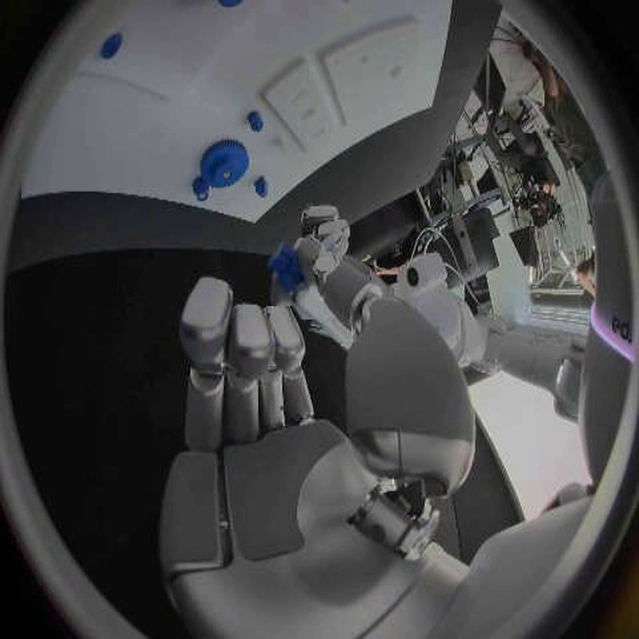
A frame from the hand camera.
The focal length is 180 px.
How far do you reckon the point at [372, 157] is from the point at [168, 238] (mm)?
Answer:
~411 millimetres
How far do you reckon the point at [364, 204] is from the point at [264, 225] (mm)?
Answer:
~340 millimetres
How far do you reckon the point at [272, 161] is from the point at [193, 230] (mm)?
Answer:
~180 millimetres
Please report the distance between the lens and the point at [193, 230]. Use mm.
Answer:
~274 millimetres
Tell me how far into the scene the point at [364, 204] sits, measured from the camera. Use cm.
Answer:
~54.0 centimetres
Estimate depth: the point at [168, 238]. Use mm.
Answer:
~245 millimetres
